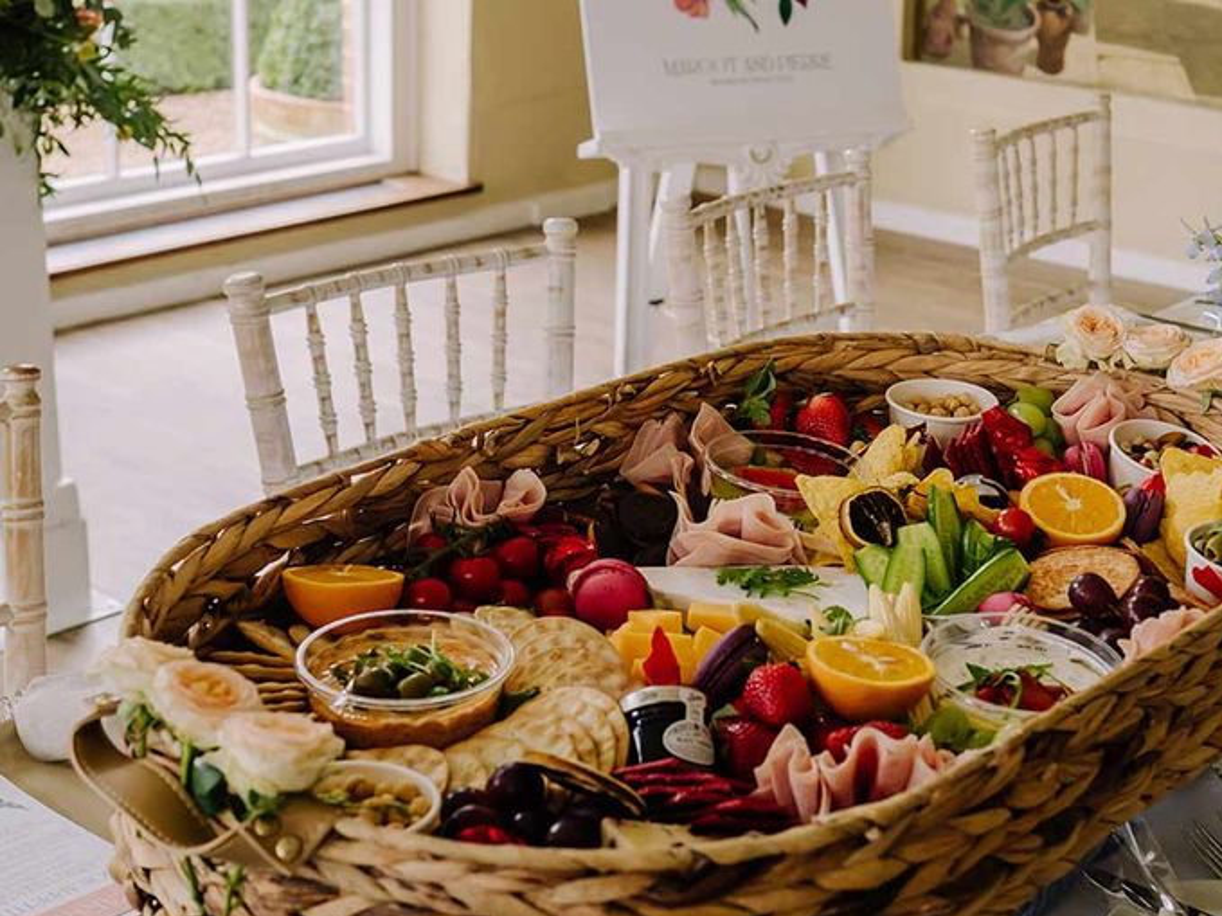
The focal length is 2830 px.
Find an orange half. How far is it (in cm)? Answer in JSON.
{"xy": [868, 675], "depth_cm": 162.0}
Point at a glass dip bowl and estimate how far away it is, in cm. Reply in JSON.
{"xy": [400, 711], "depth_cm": 156.4}
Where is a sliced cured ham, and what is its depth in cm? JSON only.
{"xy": [735, 535], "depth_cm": 188.0}
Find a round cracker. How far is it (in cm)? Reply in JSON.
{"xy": [564, 657], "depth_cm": 168.4}
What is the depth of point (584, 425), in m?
1.923
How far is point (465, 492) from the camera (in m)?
1.829
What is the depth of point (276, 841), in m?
1.373
